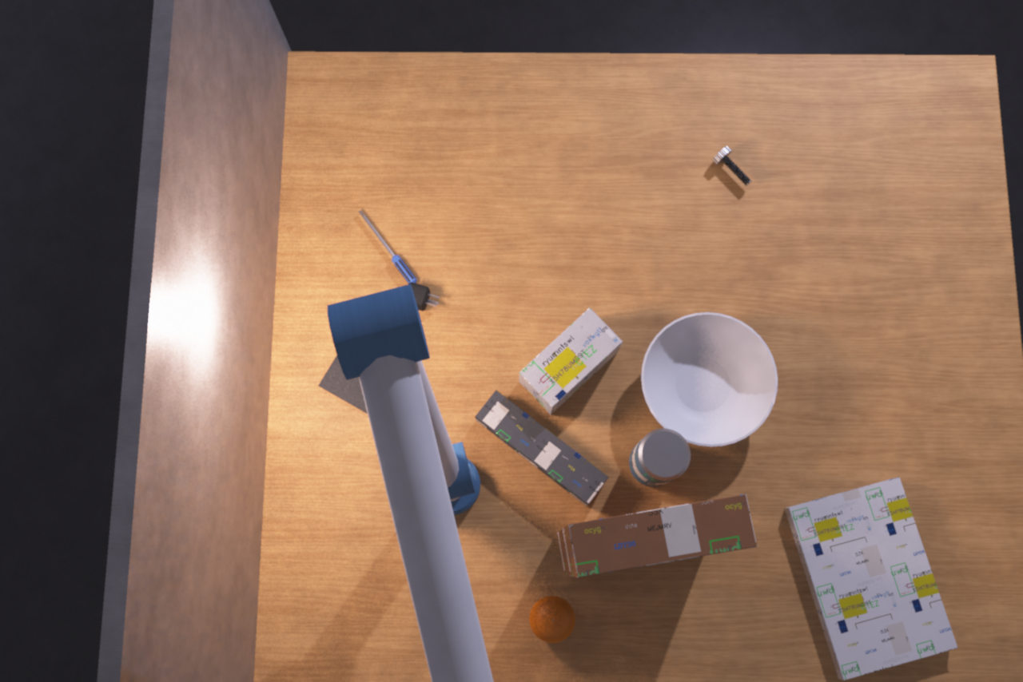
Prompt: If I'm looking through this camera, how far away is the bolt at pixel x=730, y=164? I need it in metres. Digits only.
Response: 1.52

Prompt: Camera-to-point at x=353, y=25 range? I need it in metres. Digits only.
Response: 2.59

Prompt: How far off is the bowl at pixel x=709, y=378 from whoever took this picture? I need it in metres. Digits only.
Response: 1.48

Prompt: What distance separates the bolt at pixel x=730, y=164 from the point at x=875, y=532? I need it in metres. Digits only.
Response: 0.55

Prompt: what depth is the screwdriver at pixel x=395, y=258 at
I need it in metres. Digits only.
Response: 1.50

